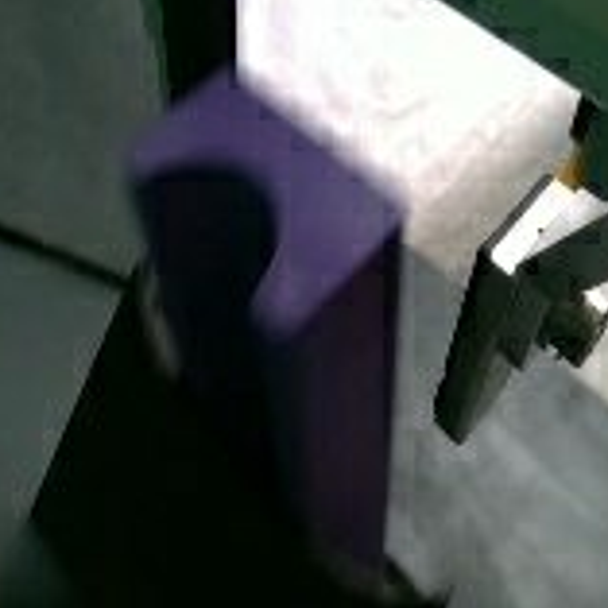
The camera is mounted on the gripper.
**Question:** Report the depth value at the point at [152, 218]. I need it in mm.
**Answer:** Estimated at 142 mm.

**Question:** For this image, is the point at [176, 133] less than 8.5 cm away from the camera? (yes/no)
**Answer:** No.

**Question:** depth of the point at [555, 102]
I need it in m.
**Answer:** Close to 0.617 m.

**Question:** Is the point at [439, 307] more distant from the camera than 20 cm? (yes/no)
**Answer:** Yes.

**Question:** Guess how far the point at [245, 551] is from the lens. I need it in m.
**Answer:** Its depth is about 0.157 m.

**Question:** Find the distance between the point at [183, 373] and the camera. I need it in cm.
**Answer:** Around 17.6 cm.

